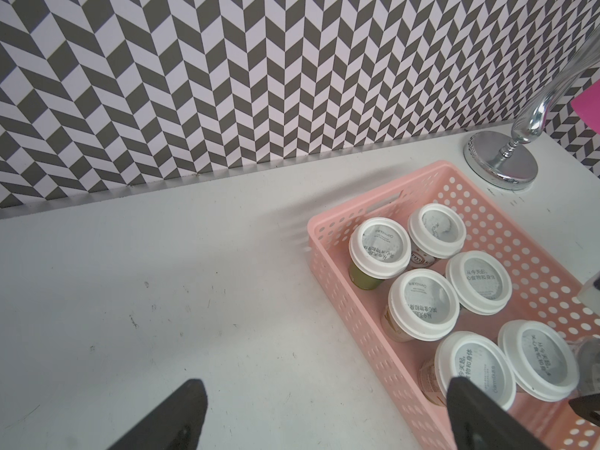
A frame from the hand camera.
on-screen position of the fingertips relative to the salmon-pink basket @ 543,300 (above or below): below
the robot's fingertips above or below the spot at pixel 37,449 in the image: above
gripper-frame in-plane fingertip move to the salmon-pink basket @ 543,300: 298 millimetres to the right, then 124 millimetres down
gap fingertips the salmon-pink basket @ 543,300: 377 millimetres
